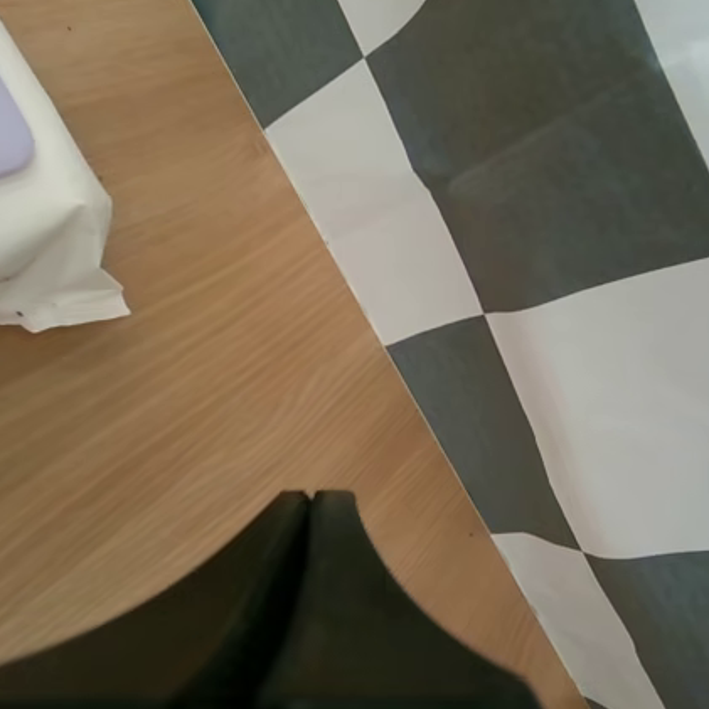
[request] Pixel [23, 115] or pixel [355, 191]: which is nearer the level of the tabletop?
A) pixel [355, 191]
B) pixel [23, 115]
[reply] A
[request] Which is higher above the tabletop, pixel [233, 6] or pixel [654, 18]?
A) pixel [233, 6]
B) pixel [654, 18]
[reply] B
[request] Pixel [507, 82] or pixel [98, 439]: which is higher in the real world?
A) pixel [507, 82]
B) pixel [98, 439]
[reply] A
